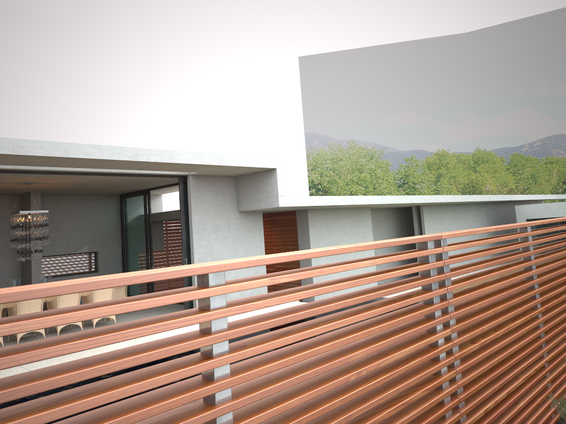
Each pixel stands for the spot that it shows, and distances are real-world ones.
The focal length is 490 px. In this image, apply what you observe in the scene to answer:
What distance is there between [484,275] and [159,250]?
13.9m

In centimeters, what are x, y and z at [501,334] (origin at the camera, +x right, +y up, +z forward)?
(164, -92, 378)

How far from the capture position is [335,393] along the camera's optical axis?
7.95 feet

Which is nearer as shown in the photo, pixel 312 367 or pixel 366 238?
pixel 312 367

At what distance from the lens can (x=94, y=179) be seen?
11.3 metres

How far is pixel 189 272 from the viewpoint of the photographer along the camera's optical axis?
179 centimetres

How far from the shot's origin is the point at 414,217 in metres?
20.0

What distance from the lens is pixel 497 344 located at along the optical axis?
373cm

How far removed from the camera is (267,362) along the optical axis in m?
2.09

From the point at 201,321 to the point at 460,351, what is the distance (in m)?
2.16

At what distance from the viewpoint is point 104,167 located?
9489mm

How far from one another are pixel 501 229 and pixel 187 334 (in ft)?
9.81

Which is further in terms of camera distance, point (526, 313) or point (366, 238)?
point (366, 238)

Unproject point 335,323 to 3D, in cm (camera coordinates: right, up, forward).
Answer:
(25, -52, 237)

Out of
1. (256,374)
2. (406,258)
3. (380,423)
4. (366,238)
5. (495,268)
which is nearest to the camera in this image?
(256,374)

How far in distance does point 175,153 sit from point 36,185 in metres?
4.28

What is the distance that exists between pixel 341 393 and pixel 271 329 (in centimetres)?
707

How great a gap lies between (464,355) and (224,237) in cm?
937

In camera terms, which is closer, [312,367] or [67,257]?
[312,367]

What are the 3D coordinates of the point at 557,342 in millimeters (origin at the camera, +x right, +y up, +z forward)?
(2566, -1212, 4707)

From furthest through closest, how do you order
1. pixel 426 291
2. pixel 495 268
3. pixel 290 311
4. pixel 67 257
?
pixel 67 257, pixel 495 268, pixel 426 291, pixel 290 311

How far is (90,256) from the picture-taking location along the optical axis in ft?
48.9

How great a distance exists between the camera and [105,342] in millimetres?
1555
